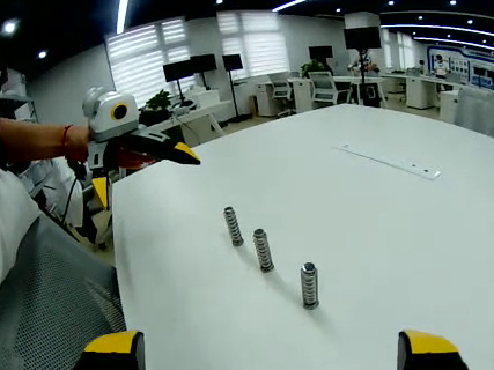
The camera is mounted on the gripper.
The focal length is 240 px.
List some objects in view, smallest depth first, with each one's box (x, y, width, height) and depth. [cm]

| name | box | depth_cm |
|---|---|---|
| metal spring | [301, 262, 18, 47] | 21.3 |
| metal spring | [253, 229, 21, 43] | 27.0 |
| metal spring | [223, 207, 20, 39] | 31.7 |
| green potted plant | [140, 90, 31, 36] | 203.4 |
| white office desk | [147, 101, 86, 35] | 214.1 |
| black computer monitor | [344, 27, 38, 23] | 263.1 |
| white window blind | [106, 18, 87, 90] | 318.8 |
| gray mesh chair | [309, 72, 40, 32] | 332.2 |
| green potted plant | [301, 59, 26, 20] | 351.4 |
| black computer monitor | [163, 60, 30, 22] | 357.1 |
| black computer monitor | [190, 54, 26, 19] | 377.2 |
| black computer monitor | [222, 54, 21, 18] | 410.7 |
| white window blind | [217, 12, 72, 67] | 420.4 |
| black computer monitor | [309, 46, 24, 15] | 488.3 |

